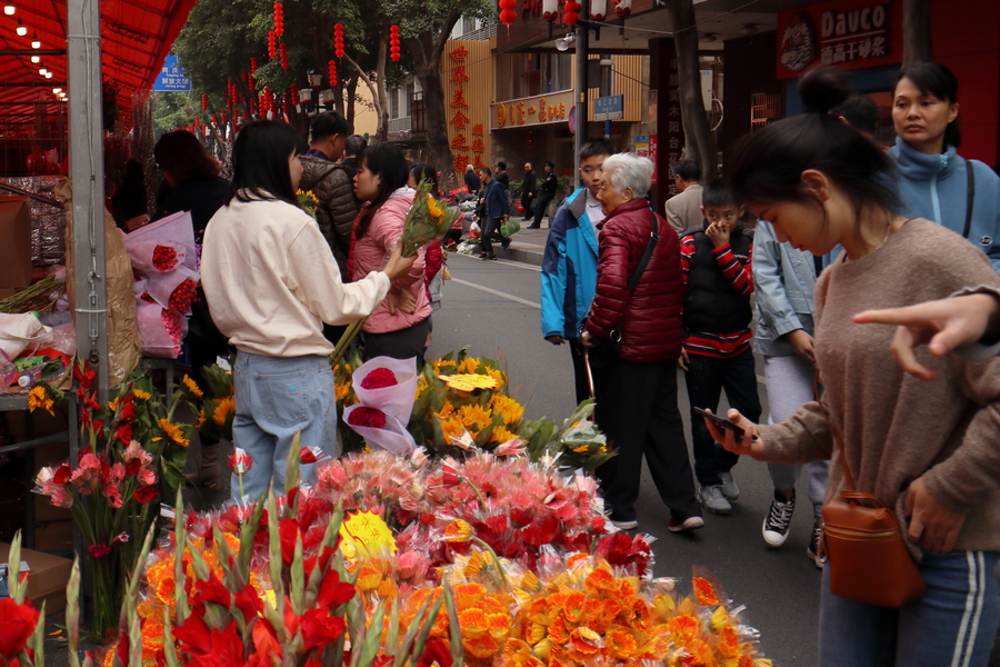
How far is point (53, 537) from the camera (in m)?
4.027
